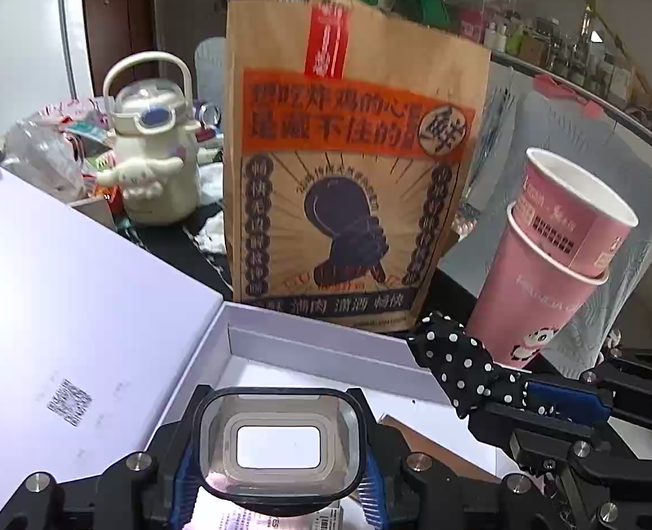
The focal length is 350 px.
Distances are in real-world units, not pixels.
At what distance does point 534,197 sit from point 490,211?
0.618 meters

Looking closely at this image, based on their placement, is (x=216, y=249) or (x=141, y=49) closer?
(x=216, y=249)

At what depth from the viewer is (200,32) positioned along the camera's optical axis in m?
2.170

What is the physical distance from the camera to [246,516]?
0.149 meters

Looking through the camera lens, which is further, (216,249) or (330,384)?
(216,249)

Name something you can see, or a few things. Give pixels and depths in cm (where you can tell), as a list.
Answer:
- brown paper bag (349, 163): 19.2 cm
- cream kettle-shaped bottle (155, 159): 30.2 cm
- open white box (310, 351): 23.0 cm
- clear plastic container (279, 445)
- dark table (186, 262)

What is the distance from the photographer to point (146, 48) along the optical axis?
8.948ft

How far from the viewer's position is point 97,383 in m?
0.140

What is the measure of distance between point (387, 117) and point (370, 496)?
173 mm

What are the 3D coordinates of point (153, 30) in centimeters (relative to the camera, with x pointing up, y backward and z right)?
(245.5, -263.6, -159.8)

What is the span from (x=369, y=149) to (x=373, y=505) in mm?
170

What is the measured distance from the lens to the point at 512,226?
19.8 cm

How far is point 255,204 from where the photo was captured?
0.625 feet

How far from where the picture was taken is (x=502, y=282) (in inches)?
8.49

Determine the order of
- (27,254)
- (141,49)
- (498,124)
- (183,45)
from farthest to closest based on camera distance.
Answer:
(141,49) → (183,45) → (498,124) → (27,254)

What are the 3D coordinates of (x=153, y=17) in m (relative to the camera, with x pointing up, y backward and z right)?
(2.565, -2.525, -1.570)

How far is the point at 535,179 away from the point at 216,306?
21.2 cm

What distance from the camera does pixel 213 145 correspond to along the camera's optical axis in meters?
0.521
